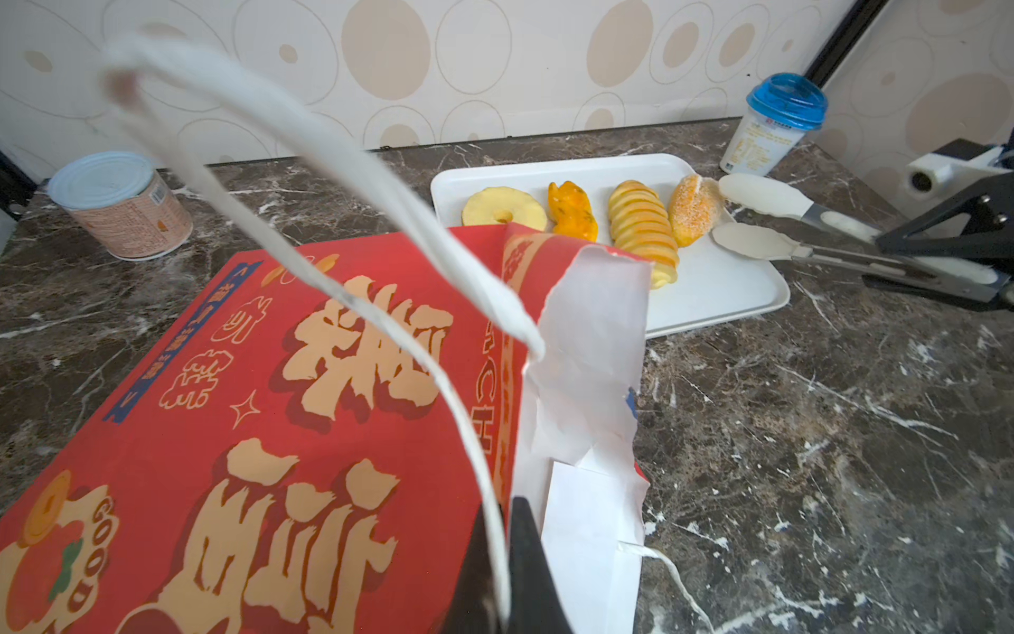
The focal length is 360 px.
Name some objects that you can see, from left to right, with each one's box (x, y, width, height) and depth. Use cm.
1. white tray: [430, 154, 360, 184], 41.4 cm
2. orange pastry: [548, 181, 50, 61], 41.2 cm
3. orange pastry: [608, 180, 71, 109], 39.8 cm
4. orange pastry: [668, 174, 57, 73], 41.4 cm

